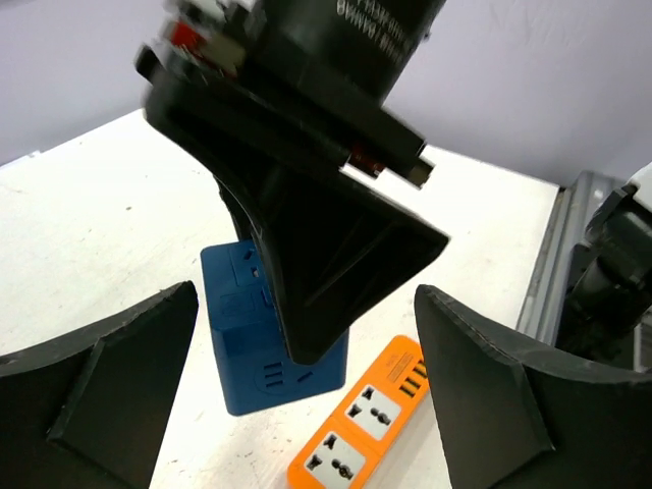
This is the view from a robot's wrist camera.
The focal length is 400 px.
Input: How far across, left or right, is the blue cube socket from the jaws? Answer in centimeters.
Output: 1.9cm to the left
